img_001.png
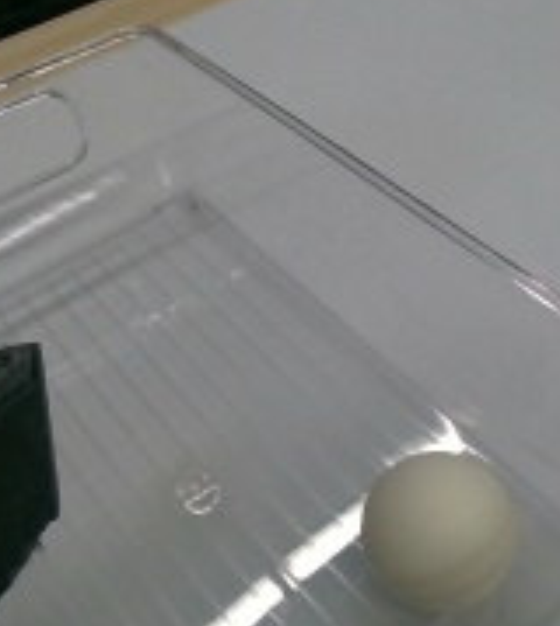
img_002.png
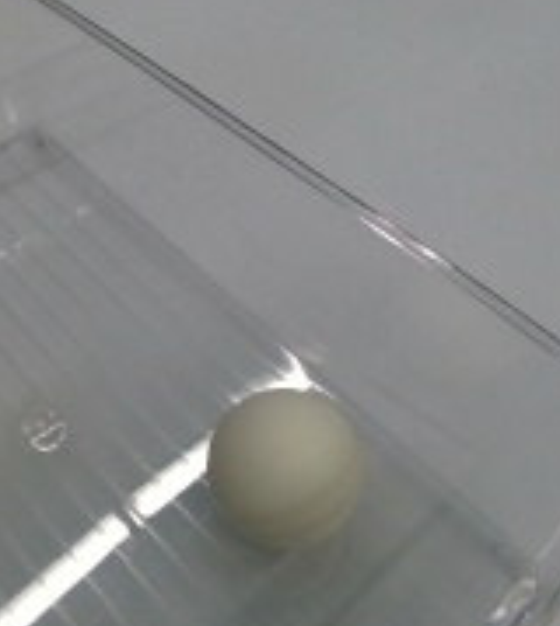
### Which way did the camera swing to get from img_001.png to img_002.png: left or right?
right

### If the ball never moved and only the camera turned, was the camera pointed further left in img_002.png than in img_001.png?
no

